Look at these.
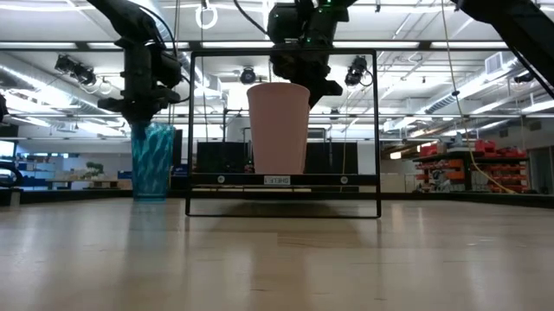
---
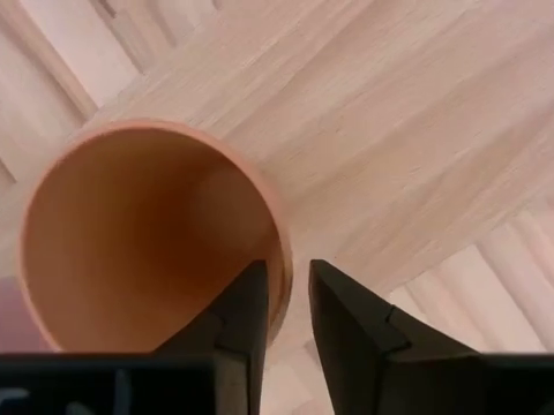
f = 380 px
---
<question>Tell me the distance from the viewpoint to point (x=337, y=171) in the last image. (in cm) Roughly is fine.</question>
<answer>Depth: 22 centimeters.</answer>
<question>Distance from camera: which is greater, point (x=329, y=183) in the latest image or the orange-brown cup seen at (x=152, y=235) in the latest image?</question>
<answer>Point (x=329, y=183) in the latest image, by depth.</answer>
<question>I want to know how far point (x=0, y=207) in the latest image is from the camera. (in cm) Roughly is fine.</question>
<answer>Point (x=0, y=207) in the latest image sits about 24 centimeters away.</answer>
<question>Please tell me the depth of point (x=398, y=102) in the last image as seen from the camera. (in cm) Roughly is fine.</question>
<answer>21 centimeters or so.</answer>
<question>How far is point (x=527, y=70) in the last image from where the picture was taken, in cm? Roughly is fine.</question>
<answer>21 centimeters.</answer>
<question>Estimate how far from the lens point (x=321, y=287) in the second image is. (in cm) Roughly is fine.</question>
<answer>Point (x=321, y=287) in the second image sits about 9 centimeters away.</answer>
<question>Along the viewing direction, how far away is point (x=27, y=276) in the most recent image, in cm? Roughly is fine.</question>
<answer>It's about 11 centimeters away.</answer>
